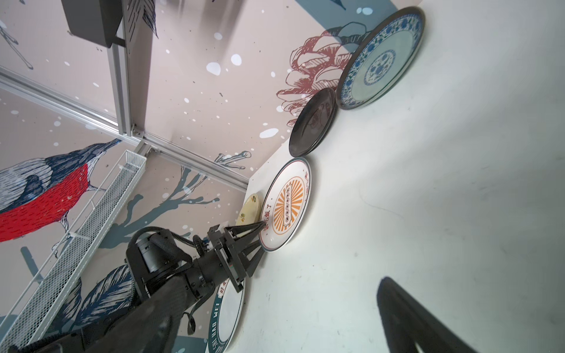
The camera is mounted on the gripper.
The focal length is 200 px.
Projected onto the approach axis, the distance from the fingertips to the top plate located at 315,119 comes to 36.6 cm.
The straight-line distance between the gripper tips and the shallow round sunburst plate located at 287,197 is 31.3 cm.
The lateral correction needed for the top plate located at 315,119 is to the right.
